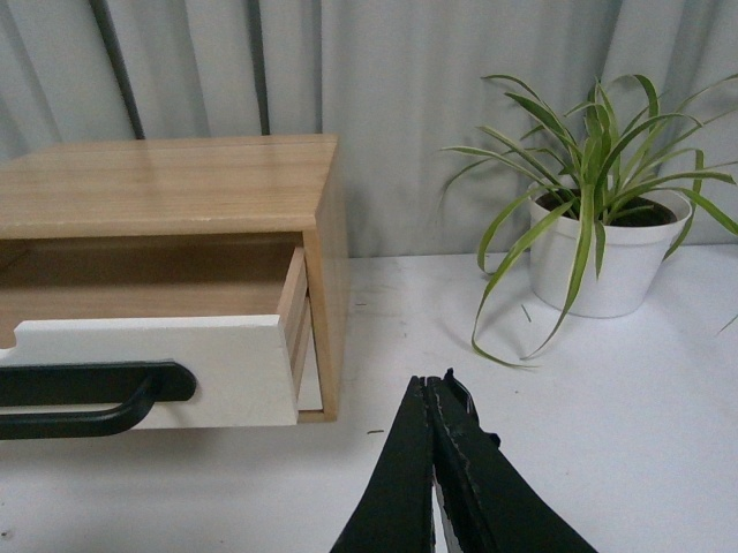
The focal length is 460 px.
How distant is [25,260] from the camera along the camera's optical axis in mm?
462

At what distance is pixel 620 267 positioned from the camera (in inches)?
20.68

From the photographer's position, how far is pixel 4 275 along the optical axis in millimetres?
435

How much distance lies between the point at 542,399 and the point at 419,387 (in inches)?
16.27

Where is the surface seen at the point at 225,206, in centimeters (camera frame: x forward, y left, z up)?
(34.7, 10.9, 5.7)

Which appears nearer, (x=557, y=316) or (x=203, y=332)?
(x=203, y=332)

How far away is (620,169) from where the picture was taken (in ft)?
1.841

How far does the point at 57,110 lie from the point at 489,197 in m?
0.591

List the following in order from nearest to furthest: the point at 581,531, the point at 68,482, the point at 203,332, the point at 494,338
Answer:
1. the point at 203,332
2. the point at 581,531
3. the point at 68,482
4. the point at 494,338

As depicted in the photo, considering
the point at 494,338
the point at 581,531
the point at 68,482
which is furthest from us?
the point at 494,338

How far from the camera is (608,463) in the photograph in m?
0.395

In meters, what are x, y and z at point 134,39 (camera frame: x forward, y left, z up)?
(0.542, 0.280, 0.289)

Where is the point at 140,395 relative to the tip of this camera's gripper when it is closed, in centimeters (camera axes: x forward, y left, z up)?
(13.6, 12.7, -3.7)

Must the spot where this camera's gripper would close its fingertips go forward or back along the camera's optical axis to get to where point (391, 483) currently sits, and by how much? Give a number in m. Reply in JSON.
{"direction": "back", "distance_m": 0.032}

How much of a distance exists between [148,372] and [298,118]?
0.444 m

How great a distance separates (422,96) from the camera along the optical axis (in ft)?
1.931

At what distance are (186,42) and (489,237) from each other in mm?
445

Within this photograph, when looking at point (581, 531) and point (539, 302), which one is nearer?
point (581, 531)

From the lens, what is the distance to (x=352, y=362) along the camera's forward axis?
1.704 feet

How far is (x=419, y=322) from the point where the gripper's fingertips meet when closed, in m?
0.486

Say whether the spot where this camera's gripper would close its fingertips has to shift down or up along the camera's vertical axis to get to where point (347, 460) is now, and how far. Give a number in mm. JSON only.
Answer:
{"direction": "down", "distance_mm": 135}

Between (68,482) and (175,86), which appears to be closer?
(68,482)

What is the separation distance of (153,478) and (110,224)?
224 mm

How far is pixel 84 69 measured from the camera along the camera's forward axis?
0.560 meters

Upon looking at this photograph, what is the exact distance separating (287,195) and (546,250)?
0.351m

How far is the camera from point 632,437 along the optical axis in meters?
0.418

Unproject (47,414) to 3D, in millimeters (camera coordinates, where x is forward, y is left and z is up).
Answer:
(230, 163, -67)
